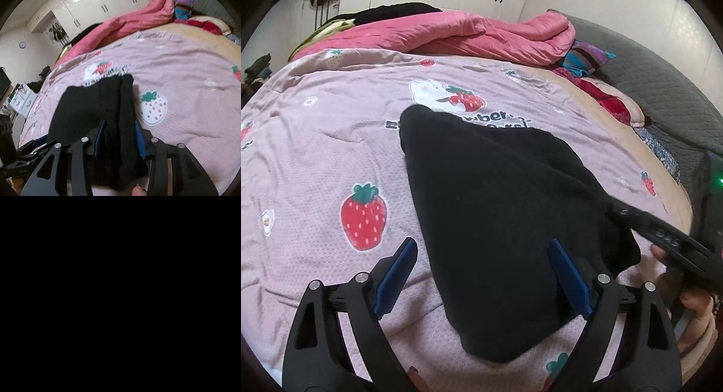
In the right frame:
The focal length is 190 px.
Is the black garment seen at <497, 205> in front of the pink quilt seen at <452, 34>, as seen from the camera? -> Yes
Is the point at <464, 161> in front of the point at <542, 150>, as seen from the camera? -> Yes
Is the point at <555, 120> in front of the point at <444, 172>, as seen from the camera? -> No
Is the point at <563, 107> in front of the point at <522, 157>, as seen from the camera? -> No
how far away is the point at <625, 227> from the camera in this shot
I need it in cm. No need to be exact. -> 13
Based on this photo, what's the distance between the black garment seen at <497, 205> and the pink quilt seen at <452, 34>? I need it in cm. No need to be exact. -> 80
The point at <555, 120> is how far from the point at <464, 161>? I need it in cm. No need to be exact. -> 30
